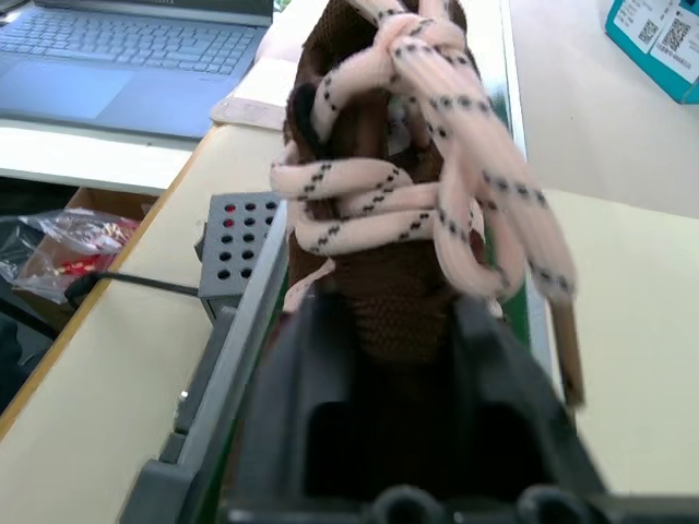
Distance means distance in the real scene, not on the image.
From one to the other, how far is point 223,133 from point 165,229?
0.304ft

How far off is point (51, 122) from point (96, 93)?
0.053 m

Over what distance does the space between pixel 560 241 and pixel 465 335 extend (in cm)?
2.0

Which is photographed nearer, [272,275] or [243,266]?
[272,275]

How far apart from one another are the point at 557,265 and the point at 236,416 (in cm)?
9.2

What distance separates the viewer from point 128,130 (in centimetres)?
37.5

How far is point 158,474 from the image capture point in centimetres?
11.1

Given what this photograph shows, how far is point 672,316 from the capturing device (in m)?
0.215

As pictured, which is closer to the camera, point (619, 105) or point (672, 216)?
point (672, 216)

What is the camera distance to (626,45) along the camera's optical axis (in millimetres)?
383

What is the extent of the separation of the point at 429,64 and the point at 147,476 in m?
0.117

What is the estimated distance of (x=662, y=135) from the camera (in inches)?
12.34

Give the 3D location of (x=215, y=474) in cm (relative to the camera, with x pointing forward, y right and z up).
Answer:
(11.0, -3.5, -5.4)

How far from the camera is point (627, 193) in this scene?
272mm

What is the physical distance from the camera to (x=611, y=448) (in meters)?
0.172

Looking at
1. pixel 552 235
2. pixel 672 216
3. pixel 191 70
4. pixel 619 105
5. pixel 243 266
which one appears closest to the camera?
pixel 552 235

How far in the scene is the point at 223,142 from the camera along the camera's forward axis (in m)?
0.281

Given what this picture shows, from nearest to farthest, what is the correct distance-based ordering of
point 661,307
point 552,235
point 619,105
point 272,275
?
point 552,235 → point 272,275 → point 661,307 → point 619,105

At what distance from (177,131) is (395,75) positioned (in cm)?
35.6

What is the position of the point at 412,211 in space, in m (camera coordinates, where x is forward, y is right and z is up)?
(0.072, 0.010, 0.009)

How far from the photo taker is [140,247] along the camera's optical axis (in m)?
0.224

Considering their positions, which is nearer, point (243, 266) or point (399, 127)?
point (399, 127)

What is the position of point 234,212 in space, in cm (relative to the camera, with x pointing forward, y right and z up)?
(20.0, -5.4, 2.4)
